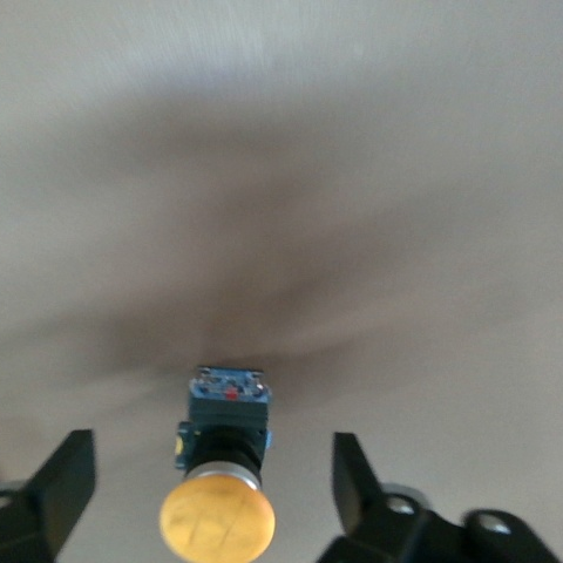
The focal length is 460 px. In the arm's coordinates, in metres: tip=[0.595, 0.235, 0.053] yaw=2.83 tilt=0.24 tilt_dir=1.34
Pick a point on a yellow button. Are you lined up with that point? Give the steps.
Yellow button: pixel (215, 521)
Where the gripper would land: (218, 448)
Gap right in the image ≈ -0.001 m
Gap up in the image ≈ -0.011 m
Image right, in the arm's axes = (cos(yaw), sin(yaw)) = (cos(2.83), sin(2.83)) = (-0.952, 0.307)
Image up, in the arm's axes = (-sin(yaw), cos(yaw)) = (-0.307, -0.952)
Move = gap right · image right + gap up · image up = -0.001 · (-0.952, 0.307) + (-0.011) · (-0.307, -0.952) = (0.004, 0.010) m
Target = tip + move = (0.595, 0.235) + (0.004, 0.010) = (0.599, 0.245) m
Length of the move = √(0.004² + 0.010²) = 0.011 m
Lined up (within 0.02 m)? 0.011 < 0.02, so yes
